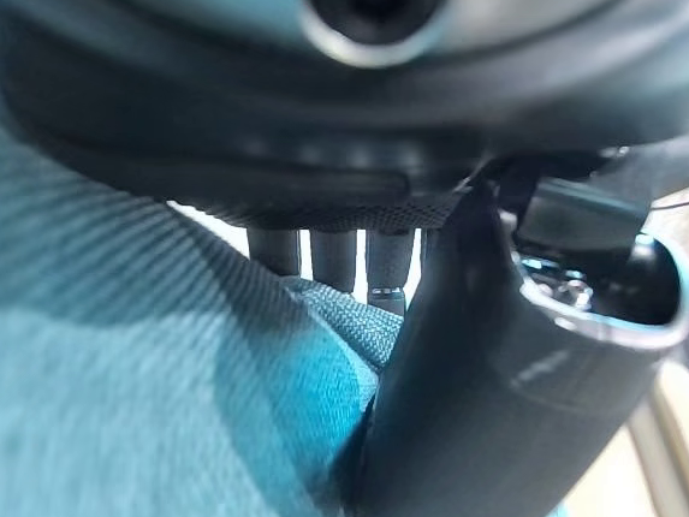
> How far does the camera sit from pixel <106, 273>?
63mm
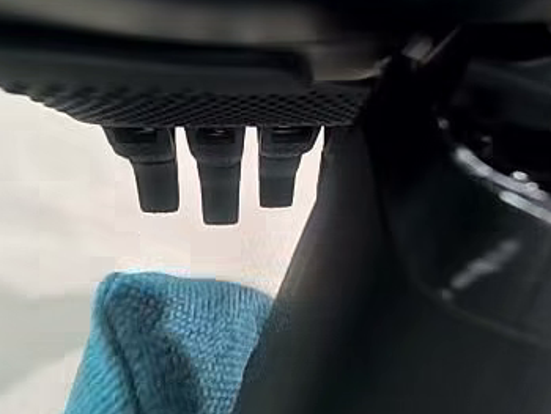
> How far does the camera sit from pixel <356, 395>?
91mm
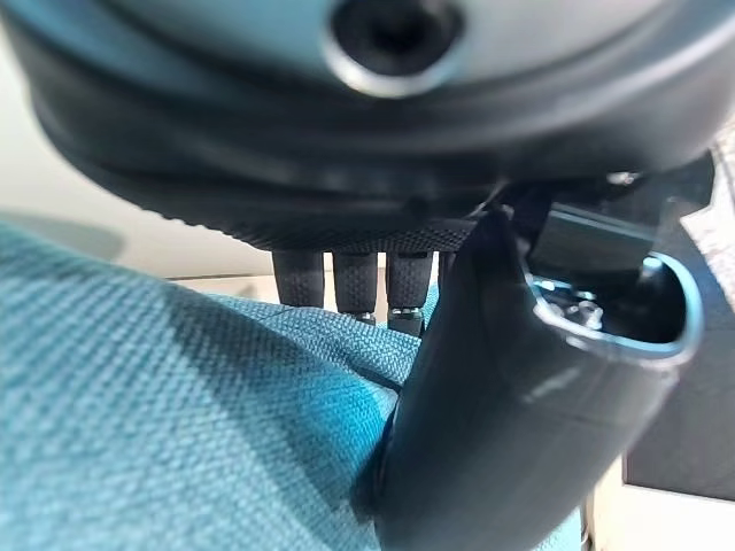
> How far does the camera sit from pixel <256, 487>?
62mm
